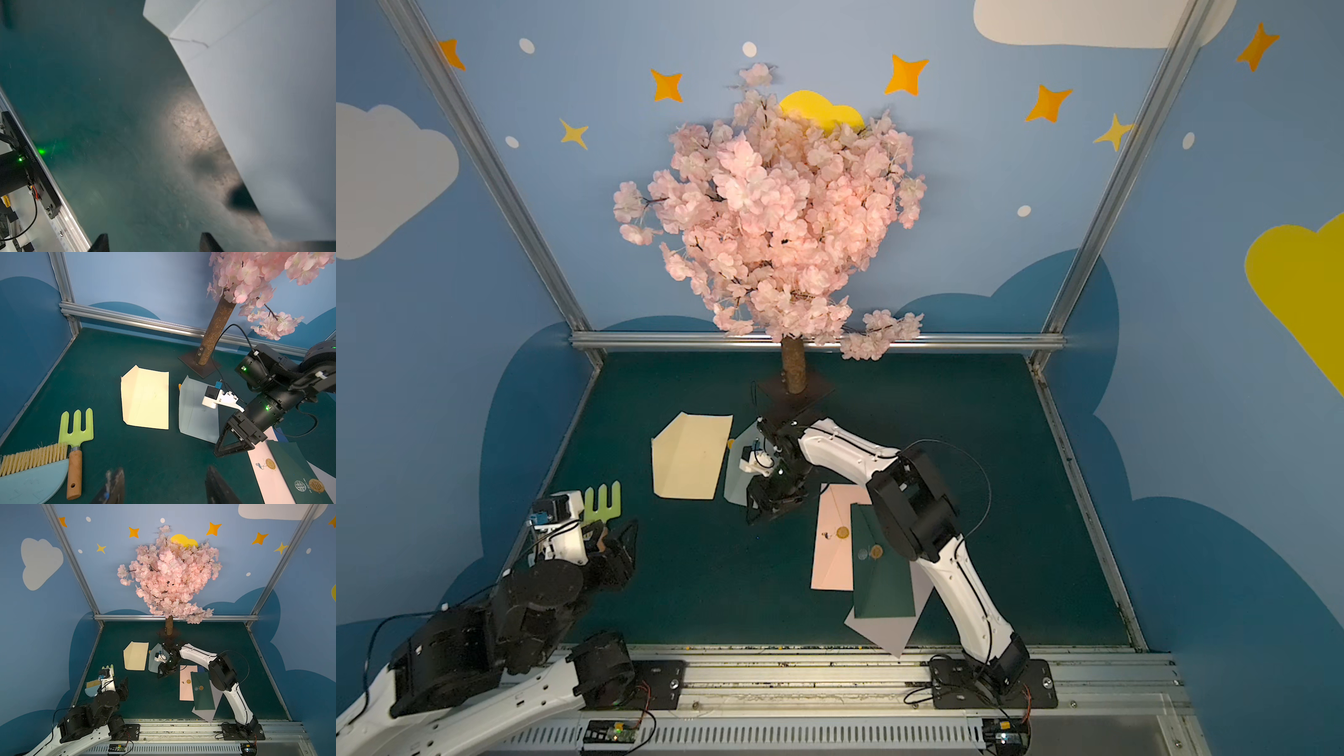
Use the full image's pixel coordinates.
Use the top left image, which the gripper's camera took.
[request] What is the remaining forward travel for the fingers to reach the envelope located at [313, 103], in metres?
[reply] 0.006 m more.
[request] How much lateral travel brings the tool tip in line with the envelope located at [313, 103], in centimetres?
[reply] From here, 6.1 cm to the right.
